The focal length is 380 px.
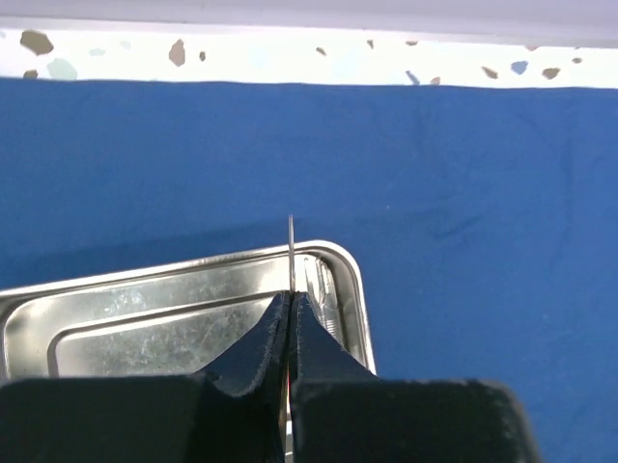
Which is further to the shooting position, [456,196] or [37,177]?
[456,196]

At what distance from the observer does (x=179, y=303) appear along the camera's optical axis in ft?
0.856

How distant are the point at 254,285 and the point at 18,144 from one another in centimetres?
18.3

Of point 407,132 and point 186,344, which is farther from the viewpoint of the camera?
point 407,132

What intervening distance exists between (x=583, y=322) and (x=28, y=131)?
452 millimetres

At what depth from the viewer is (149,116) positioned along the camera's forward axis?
0.264 m

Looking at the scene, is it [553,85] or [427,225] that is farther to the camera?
[553,85]

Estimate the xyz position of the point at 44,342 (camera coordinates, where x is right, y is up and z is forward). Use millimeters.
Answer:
(-178, -71, 244)

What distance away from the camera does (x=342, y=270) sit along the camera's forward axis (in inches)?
10.84

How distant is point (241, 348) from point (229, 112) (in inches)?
8.78

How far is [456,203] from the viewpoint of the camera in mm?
304

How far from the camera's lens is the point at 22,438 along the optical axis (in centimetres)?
3.0

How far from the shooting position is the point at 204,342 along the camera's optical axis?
0.263 meters

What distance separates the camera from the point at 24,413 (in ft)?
0.104

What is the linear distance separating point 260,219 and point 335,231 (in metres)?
0.057

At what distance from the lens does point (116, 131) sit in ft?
0.851

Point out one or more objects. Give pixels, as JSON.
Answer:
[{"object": "slim silver instrument", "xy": [291, 251]}]

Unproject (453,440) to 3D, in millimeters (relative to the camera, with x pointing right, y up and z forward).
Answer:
(11, -17, 30)
